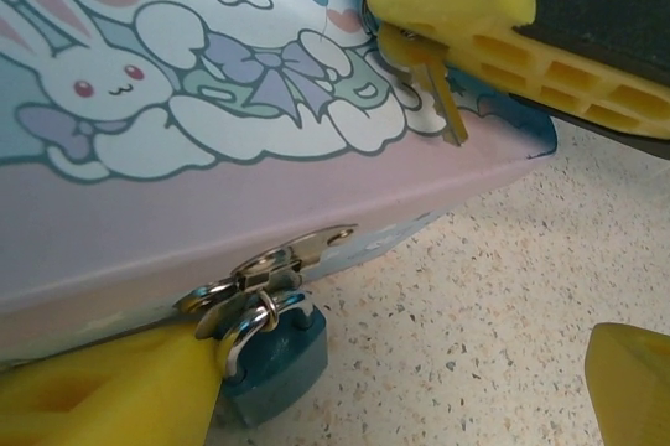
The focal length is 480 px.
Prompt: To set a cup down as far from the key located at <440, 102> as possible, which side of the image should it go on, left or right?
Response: Left.

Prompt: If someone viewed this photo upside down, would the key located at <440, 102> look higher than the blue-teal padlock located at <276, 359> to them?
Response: No.

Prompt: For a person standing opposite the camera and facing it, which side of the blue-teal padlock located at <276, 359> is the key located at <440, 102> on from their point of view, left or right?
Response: Left.

